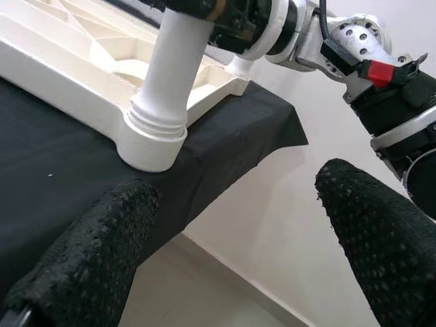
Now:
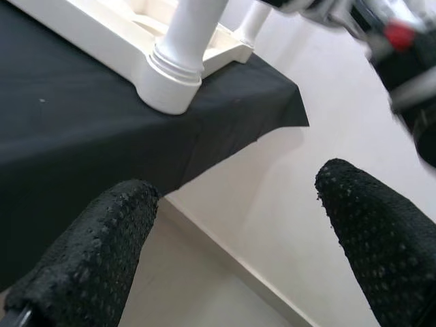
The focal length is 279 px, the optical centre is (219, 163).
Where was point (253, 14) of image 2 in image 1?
hidden
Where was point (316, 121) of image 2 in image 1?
[315, 140]
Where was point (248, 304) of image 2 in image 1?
out of view
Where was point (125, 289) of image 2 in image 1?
on the gripper
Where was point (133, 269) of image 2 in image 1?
on the gripper
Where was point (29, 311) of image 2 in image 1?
on the gripper
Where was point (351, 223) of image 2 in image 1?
on the gripper
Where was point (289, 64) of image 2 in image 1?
[283, 87]
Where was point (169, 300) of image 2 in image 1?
out of view
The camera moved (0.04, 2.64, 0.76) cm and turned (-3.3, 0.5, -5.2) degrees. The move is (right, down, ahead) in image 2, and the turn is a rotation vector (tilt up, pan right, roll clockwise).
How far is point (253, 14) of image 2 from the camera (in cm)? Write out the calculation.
Same point in image 1: hidden, so can't triangulate
Estimated depth ≈ 54.1 cm
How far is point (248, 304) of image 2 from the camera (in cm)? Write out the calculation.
Same point in image 1: out of view, so can't triangulate
Estimated depth ≈ 92.9 cm
